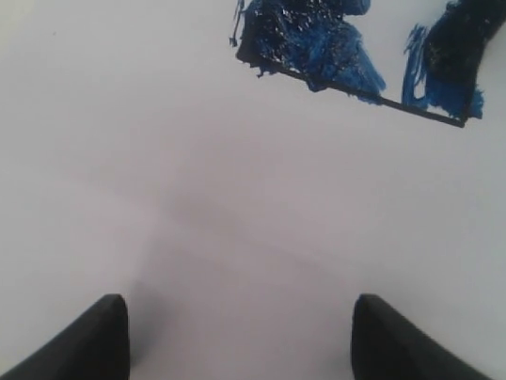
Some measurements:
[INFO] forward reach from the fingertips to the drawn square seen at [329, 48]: 74 millimetres
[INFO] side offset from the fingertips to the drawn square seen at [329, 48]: Right by 33 millimetres
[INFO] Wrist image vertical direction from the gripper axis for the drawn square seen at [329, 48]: Up
